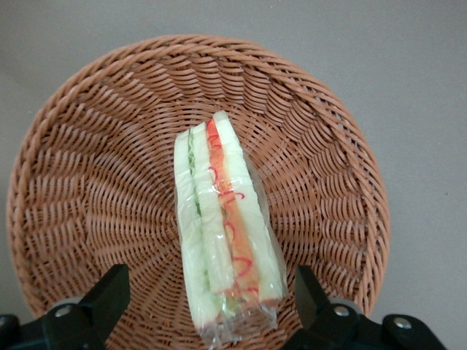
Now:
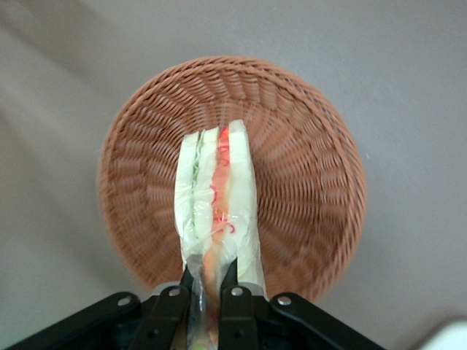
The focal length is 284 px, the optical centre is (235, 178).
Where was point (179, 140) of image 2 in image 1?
[133, 151]
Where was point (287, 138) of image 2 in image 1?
[279, 152]
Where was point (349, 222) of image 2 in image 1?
[369, 265]
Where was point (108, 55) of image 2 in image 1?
[35, 33]
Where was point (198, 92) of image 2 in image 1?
[159, 87]
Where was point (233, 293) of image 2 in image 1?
on the gripper
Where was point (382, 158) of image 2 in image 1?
[396, 179]
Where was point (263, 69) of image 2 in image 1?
[252, 55]
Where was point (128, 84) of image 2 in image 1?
[63, 74]
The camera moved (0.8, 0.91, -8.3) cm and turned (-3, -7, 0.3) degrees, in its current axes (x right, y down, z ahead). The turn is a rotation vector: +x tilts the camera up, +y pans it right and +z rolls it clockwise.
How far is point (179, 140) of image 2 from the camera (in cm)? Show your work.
In image 1: (133, 151)
Lens distortion: small
Corrected for the turn = (133, 151) rotated by (3, 7, -0.3) degrees = (170, 138)
Parallax in x = 170 − 179 = -9 px, too small to triangulate
Depth by eye ≈ 34.0 cm
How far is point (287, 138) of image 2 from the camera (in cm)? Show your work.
In image 1: (279, 152)
Lens distortion: small
Corrected for the turn = (279, 152) rotated by (3, 7, -0.3) degrees = (316, 136)
Parallax in x = 316 − 287 = 29 px
Pixels from centre = 316 − 235 = 81 px
Depth = (focal length × move right − pixels from centre × move ahead) ÷ parallax = (284 × 0.8 − 81 × (-8.3)) ÷ 29 = (227.2 − (-672.3)) ÷ 29 = 899.5 ÷ 29 = 31.0 cm
